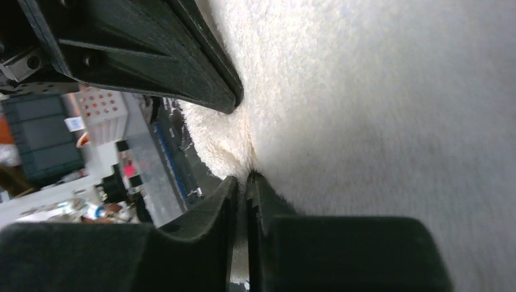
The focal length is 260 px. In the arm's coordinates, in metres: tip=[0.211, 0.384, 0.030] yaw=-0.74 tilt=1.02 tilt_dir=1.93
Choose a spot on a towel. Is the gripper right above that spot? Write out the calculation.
Towel: pixel (371, 123)
Spot straight below the gripper: (247, 177)
Offset right in the image: about 0.064 m
Offset up in the image: about 0.053 m
Image right, in the arm's axes = (cos(yaw), sin(yaw)) = (cos(-0.74), sin(-0.74)) = (0.738, -0.674)
Image up, in the arm's axes = (-sin(yaw), cos(yaw)) = (0.674, 0.738)
Move = offset right * image right + offset up * image up = 0.064 * (0.738, -0.674) + 0.053 * (0.674, 0.738) = (0.083, -0.004) m
Target = tip + move = (0.211, 0.384) + (0.083, -0.004) = (0.294, 0.380) m
Distance to move = sqrt(0.083^2 + (-0.004)^2) = 0.083 m
Lined up (within 0.02 m)? 0.083 >= 0.02, so no
